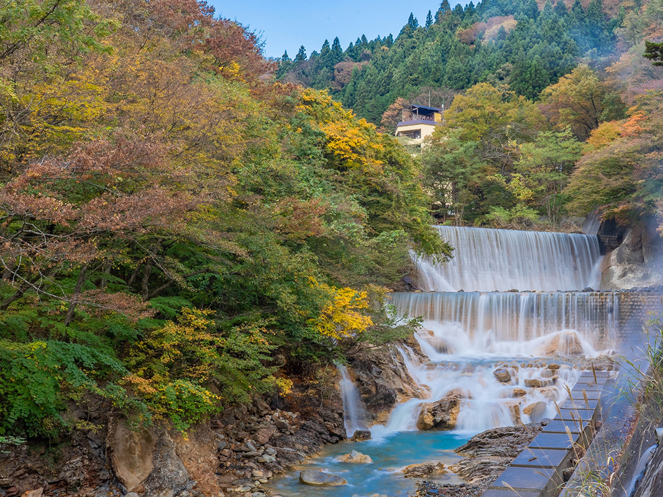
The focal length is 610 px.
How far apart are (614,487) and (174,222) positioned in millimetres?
6332

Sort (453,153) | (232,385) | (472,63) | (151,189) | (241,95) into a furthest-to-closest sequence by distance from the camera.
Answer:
(472,63), (453,153), (241,95), (232,385), (151,189)

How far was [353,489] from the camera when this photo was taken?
974 cm

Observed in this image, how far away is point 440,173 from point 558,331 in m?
19.5

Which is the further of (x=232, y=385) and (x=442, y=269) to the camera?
(x=442, y=269)

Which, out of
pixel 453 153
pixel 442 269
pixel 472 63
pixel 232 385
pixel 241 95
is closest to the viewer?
pixel 232 385

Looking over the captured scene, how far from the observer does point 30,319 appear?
28.5 ft

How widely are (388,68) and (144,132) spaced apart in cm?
5452

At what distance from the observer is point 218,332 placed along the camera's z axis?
10691 mm

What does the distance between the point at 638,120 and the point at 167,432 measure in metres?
28.2

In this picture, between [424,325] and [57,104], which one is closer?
[57,104]

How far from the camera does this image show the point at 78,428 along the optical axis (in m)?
8.98

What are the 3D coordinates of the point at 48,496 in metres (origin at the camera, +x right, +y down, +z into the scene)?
(-3.69, 3.25, 8.18)

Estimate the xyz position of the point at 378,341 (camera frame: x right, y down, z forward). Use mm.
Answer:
(1043, 2037, 13355)

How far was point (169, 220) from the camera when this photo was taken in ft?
28.4

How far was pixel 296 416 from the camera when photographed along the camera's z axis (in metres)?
12.6

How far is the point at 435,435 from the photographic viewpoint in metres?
13.1

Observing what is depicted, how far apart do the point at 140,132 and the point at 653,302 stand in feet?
64.2

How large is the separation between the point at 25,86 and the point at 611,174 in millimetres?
27373

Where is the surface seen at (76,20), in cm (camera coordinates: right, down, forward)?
(-345, -309, 847)

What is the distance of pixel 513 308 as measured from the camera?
21385mm

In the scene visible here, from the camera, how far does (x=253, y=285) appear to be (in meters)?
11.0
